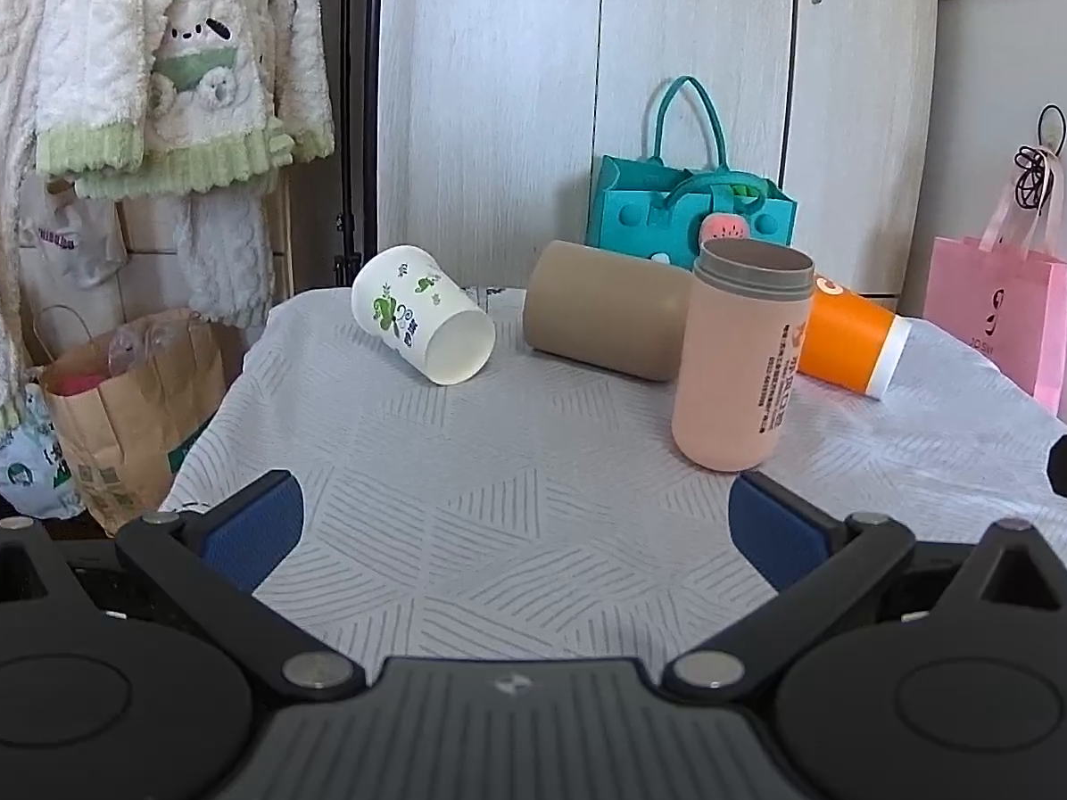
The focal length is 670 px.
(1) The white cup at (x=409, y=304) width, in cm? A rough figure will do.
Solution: 5
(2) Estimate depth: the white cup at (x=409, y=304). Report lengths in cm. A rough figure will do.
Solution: 40
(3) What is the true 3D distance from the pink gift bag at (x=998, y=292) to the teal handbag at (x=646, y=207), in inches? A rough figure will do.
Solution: 24
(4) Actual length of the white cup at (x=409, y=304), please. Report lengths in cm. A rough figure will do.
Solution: 10
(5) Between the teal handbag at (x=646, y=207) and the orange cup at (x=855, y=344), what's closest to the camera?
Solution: orange cup
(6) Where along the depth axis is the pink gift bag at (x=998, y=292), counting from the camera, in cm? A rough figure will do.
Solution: 86
